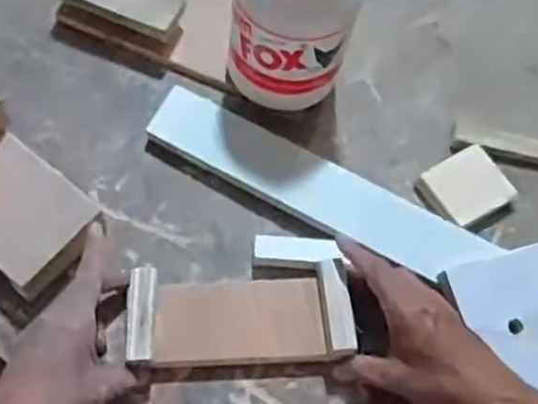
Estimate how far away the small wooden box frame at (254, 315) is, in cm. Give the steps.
Edges: (126, 325), (351, 303)
True size ≈ 16.8 cm
Size in pixels = √((351 − 126)² + (325 − 303)²) = 226 px
Focal length ≈ 660 px
Depth = focal length × true size ÷ size in pixels = 660 × 16.8 ÷ 226 = 49.1 cm
